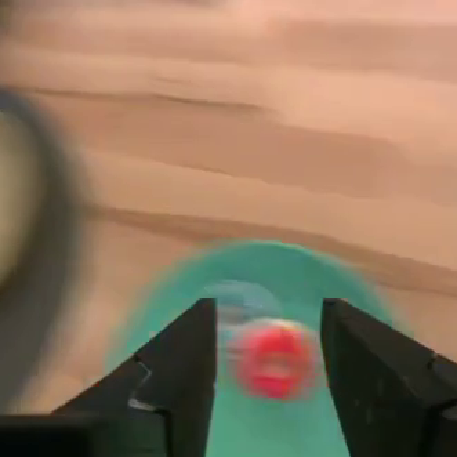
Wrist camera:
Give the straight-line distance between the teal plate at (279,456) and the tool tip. approx. 199 millimetres
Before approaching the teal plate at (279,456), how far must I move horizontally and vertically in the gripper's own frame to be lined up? right: 17 millimetres / down: 161 millimetres
